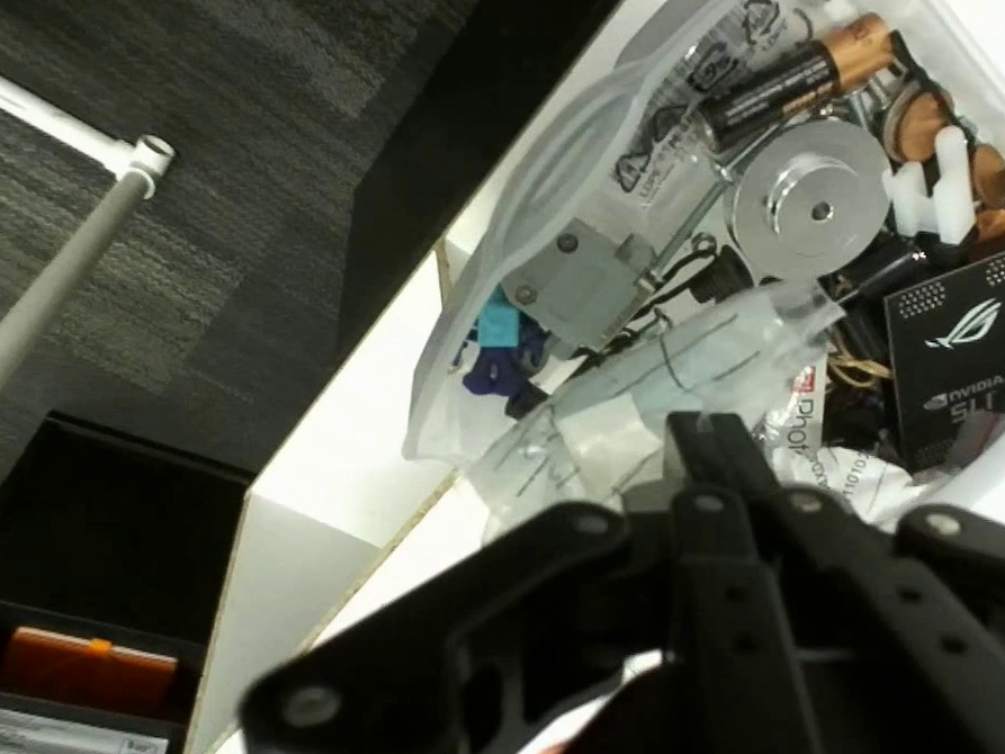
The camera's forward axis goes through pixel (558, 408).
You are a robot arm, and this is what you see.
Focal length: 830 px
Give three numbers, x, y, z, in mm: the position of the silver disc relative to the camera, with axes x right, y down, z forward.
67, -56, 220
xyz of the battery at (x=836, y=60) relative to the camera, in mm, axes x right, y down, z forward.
70, -87, 205
